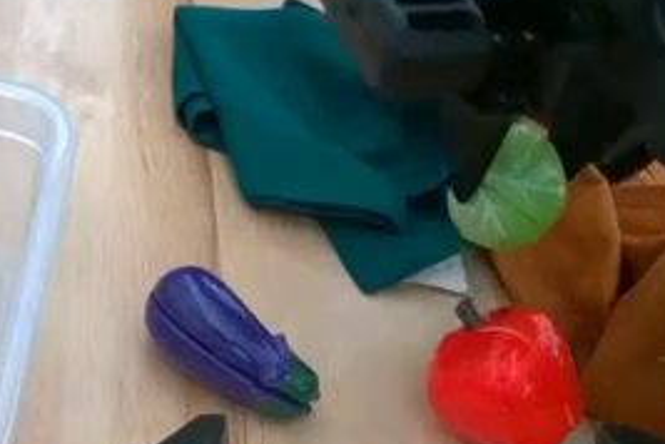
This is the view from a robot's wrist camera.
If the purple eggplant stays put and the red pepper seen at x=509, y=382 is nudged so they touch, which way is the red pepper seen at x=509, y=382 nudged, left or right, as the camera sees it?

Left.

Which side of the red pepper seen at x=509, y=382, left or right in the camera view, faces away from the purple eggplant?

Right.

